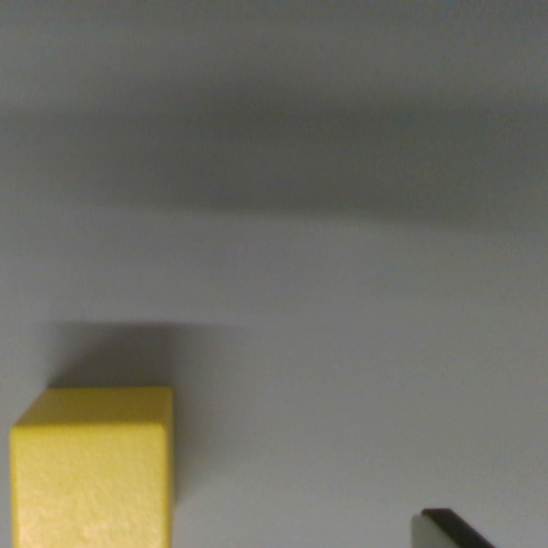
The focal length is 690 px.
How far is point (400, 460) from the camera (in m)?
0.236
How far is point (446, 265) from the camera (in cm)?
22.9
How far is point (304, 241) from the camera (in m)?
0.228
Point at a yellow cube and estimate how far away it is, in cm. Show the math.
Pixel: (89, 448)
Opposite edges: (11, 467), (171, 467)
Size in pixels = 171 - 11 = 160 px
True size ≈ 4.3 cm
Depth = focal length × true size / size in pixels = 690 × 4.3 / 160 = 18.5 cm
